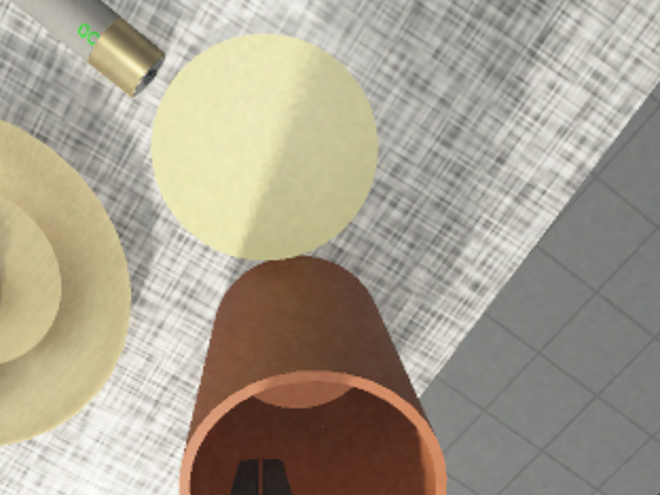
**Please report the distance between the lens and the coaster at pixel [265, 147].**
Approximately 0.222 metres.

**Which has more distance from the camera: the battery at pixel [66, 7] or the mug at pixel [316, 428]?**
The mug.

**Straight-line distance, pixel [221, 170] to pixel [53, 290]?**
Approximately 0.089 metres.

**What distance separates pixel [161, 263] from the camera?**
Approximately 0.236 metres.

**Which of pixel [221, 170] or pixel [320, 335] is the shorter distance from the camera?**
Pixel [320, 335].

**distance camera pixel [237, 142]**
Approximately 0.221 metres.

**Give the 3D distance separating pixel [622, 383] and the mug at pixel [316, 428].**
Approximately 0.143 metres.

